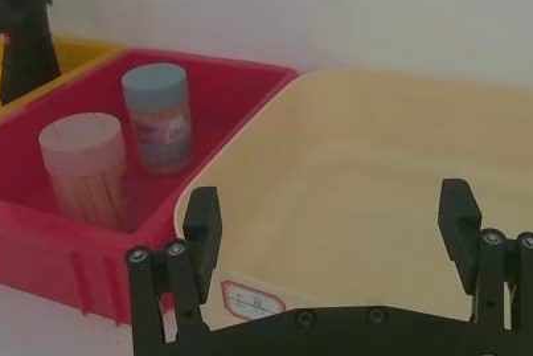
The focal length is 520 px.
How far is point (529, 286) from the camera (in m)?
0.14
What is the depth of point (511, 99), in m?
0.40
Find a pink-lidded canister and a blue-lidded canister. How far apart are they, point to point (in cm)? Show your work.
Pink-lidded canister: at (85, 158), depth ≈ 31.3 cm
Blue-lidded canister: at (155, 89), depth ≈ 38.7 cm
Offset in the image plane ≈ 4.8 cm
Depth offset = 38.7 - 31.3 = 7.4 cm
Distance = √(offset in the image plane² + depth offset²) = √(4.8² + 7.4²) = 8.8 cm
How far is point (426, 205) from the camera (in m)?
0.39
